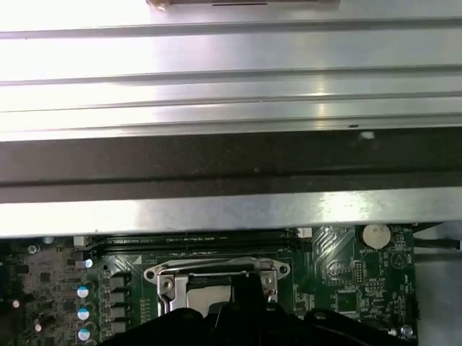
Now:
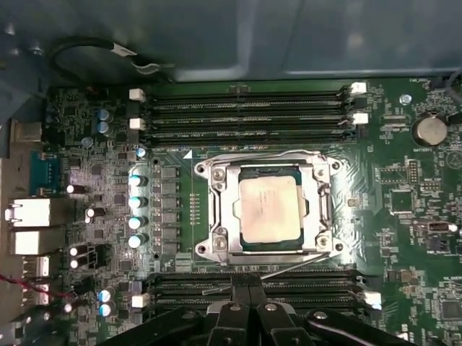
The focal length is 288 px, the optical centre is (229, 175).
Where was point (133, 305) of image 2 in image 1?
out of view
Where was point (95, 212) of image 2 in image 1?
[43, 325]
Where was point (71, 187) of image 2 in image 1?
[17, 302]
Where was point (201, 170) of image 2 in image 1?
[151, 276]
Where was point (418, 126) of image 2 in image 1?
[363, 230]
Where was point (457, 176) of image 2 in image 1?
[400, 276]
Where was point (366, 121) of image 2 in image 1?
[310, 235]
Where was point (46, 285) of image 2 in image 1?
out of view
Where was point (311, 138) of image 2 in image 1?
[259, 241]
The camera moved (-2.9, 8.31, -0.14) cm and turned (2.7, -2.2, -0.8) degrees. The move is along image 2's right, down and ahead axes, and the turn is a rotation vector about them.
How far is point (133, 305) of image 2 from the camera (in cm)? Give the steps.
In image 1: out of view, so can't triangulate
Estimated depth ≈ 17.8 cm
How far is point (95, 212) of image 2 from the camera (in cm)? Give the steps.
In image 1: (43, 325)
Lens distortion: small
With the camera's turn undone = (43, 325) rotated by (-2.7, 2.2, 0.8) degrees = (52, 336)
Parallax in y = 336 − 212 = 124 px
Pixels from centre = 336 − 175 = 161 px
Depth = (focal length × move down − pixels from centre × move ahead) ÷ parallax = (288 × 8.31 − 161 × (-0.14)) ÷ 124 = (2393.28 − (-22.54)) ÷ 124 = 2415.82 ÷ 124 = 19.5 cm
